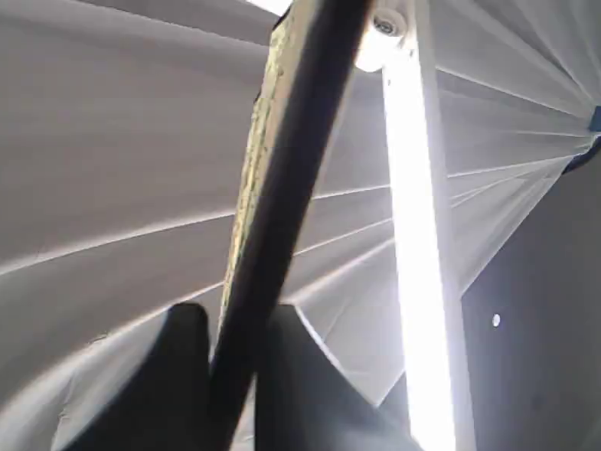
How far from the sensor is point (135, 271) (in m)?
1.493

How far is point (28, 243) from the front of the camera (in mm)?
1410

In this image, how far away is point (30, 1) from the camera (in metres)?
1.129

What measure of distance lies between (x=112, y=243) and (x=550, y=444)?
2.966 meters

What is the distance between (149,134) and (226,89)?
0.177 m

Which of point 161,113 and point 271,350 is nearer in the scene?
point 271,350

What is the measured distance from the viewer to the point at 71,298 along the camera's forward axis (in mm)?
1494

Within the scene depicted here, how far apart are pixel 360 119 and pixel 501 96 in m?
0.280

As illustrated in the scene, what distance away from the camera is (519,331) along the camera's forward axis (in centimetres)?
379.9

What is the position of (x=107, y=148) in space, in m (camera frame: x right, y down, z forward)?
(-0.381, -0.151, 1.327)

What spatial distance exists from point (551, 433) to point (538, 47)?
2798 mm

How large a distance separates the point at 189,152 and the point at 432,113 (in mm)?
1067

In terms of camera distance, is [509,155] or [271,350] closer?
[271,350]

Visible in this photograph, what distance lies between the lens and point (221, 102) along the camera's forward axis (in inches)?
51.91

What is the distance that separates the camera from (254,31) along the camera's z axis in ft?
4.099

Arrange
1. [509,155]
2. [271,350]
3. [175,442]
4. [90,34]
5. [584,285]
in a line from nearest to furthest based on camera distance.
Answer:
[175,442] < [271,350] < [90,34] < [509,155] < [584,285]

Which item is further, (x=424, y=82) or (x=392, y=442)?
(x=424, y=82)

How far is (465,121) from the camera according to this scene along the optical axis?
1.401m

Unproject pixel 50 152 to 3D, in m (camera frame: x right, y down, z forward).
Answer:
(-0.492, -0.142, 1.309)

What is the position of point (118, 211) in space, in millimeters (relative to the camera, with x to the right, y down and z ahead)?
(-380, -28, 1409)

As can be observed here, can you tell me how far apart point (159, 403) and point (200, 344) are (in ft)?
0.058

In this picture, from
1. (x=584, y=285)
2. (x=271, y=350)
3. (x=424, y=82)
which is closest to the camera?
(x=271, y=350)

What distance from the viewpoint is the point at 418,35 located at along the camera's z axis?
0.350 metres
